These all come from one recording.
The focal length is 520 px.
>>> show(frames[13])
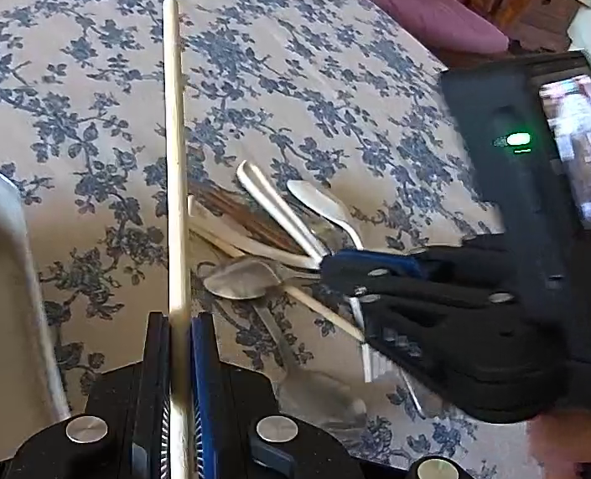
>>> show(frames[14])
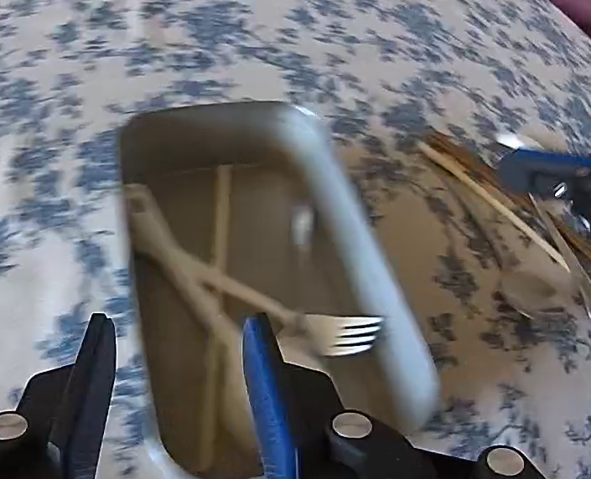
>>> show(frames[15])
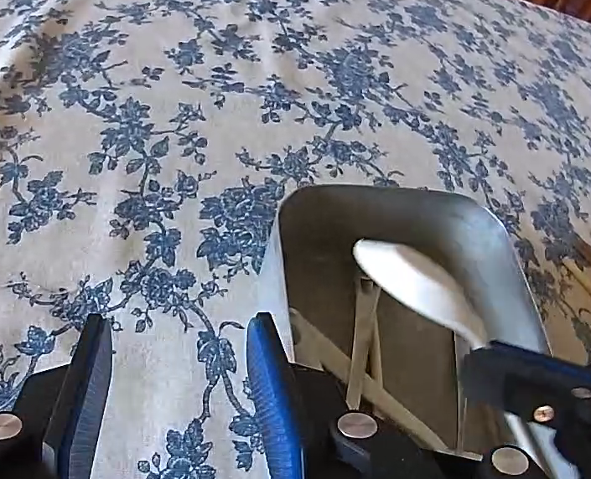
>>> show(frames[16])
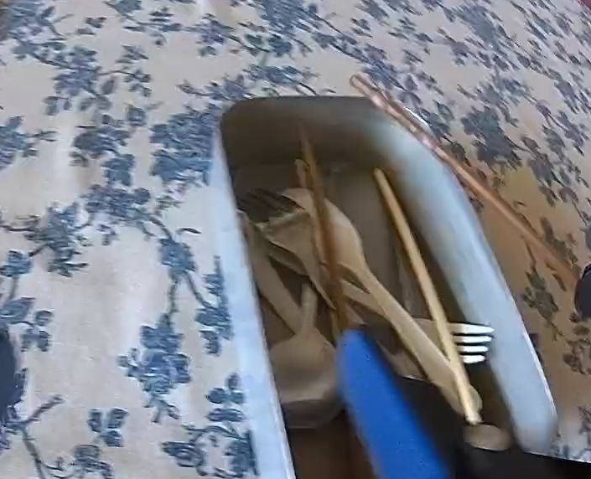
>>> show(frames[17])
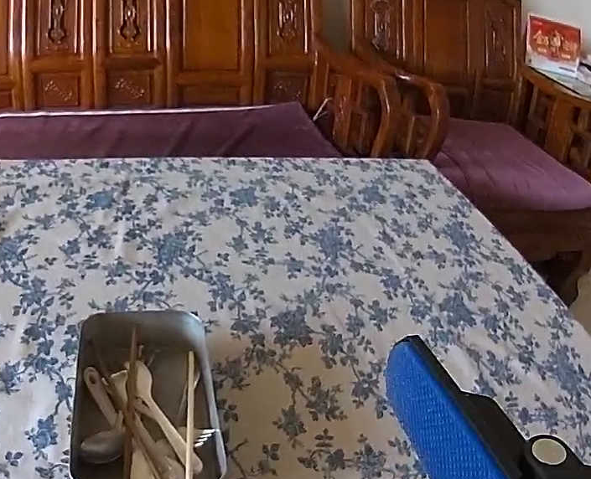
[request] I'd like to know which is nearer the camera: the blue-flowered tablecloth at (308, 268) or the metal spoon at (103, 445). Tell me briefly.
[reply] The metal spoon, by the look of it.
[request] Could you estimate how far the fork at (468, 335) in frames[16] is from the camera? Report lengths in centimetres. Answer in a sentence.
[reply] I'd say 24.9 cm.
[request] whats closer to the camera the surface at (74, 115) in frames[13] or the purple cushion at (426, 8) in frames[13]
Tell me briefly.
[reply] Closer: the surface at (74, 115) in frames[13]
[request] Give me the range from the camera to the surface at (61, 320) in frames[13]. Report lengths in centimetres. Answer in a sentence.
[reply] The surface at (61, 320) in frames[13] sits about 23.8 cm away.
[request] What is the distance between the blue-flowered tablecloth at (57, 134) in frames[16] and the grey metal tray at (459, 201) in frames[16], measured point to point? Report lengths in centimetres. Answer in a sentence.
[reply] They're about 23.8 cm apart.
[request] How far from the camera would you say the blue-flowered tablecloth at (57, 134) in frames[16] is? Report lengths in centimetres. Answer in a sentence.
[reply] It's about 28.8 cm away.
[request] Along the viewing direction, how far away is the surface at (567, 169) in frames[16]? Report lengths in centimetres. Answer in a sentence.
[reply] It's 39.1 cm away.
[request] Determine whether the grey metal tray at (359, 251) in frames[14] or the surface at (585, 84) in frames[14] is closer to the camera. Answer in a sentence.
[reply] That's the grey metal tray at (359, 251) in frames[14].
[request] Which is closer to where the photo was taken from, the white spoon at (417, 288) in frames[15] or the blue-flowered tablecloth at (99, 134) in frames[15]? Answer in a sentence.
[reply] The white spoon is closer.
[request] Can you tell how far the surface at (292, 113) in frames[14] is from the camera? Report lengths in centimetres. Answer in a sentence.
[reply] I'd estimate 31.3 cm.
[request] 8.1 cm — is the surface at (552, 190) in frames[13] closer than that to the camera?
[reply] no
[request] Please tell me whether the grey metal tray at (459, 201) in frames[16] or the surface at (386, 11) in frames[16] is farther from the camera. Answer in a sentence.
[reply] The surface at (386, 11) in frames[16] is deeper.
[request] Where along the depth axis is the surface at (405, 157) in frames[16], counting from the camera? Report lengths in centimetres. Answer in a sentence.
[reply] The surface at (405, 157) in frames[16] sits about 30.5 cm away.
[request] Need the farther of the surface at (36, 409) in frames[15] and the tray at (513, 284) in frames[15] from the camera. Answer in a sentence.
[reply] The tray at (513, 284) in frames[15] sits farther back.
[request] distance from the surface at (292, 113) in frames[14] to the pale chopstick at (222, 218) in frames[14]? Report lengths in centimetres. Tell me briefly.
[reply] Estimated: 7.8 cm.
